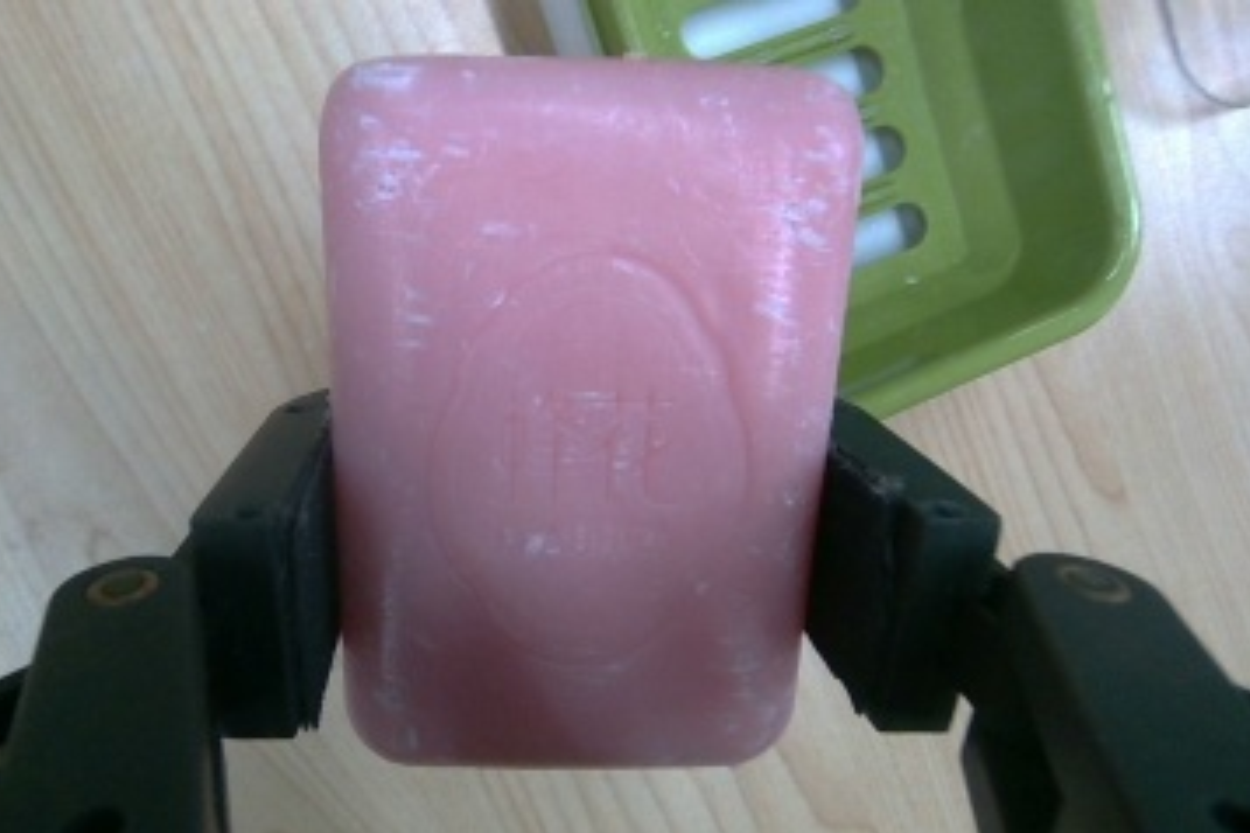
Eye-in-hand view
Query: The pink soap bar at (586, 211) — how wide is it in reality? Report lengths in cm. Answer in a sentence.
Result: The true width of the pink soap bar at (586, 211) is 5 cm.
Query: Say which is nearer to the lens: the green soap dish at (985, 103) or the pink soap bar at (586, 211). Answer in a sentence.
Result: For the green soap dish at (985, 103) versus the pink soap bar at (586, 211), closer to the camera is the pink soap bar.
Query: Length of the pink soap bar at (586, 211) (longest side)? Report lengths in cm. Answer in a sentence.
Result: From one end to the other, the pink soap bar at (586, 211) is roughly 7 cm.
